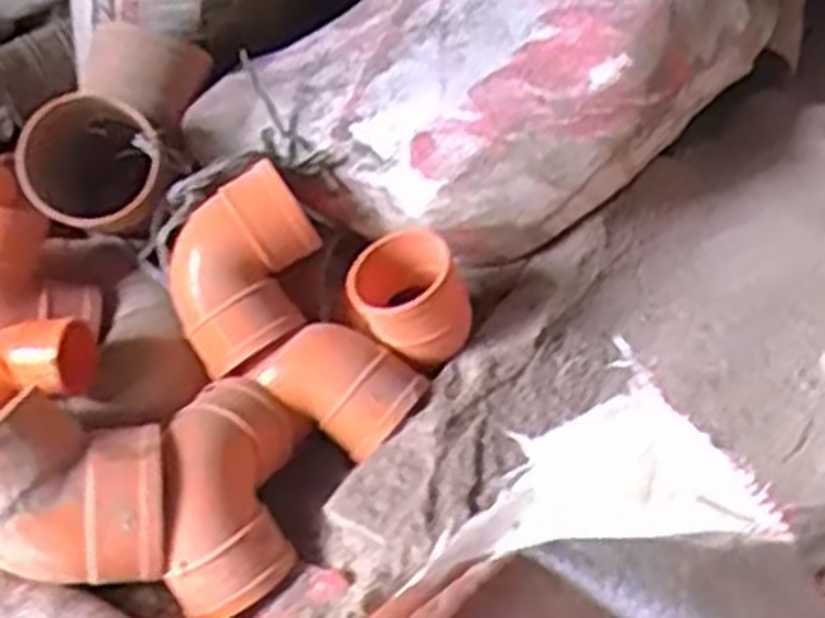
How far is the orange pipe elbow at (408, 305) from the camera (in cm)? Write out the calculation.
Endpoints: (418, 228), (418, 364)
True span ≈ 11.7 cm
Span in pixels = 364 − 228 = 136 px
Focal length ≈ 1060 px
Depth = focal length × true span / span in pixels = 1060 × 11.7 / 136 = 91.2 cm
